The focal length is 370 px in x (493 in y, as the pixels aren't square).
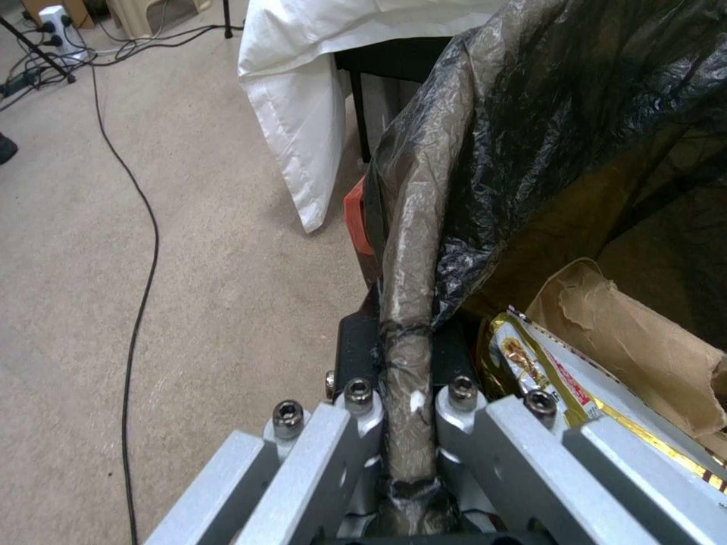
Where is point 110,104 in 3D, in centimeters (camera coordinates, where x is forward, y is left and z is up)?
(126.6, 87.0, 43.8)

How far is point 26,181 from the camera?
106.6 centimetres

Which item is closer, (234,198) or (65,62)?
(234,198)

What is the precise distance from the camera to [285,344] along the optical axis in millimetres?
656

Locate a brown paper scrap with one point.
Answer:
(644, 341)

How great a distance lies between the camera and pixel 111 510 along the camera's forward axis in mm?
541

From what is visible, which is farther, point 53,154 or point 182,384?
point 53,154

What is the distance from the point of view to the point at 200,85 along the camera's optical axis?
124.8cm

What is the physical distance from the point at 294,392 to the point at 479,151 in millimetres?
523

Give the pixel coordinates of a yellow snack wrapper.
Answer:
(541, 372)

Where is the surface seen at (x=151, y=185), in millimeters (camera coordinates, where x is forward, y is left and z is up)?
(973, 558, 175)

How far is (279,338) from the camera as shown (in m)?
0.665

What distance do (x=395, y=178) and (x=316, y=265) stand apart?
2.016 feet

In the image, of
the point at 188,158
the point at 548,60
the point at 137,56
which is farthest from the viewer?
the point at 137,56

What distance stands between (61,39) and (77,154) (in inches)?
27.75

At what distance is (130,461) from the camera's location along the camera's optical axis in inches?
22.71

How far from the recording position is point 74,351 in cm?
71.0

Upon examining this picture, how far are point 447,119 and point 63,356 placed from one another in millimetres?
849

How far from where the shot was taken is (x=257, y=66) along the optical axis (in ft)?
2.088
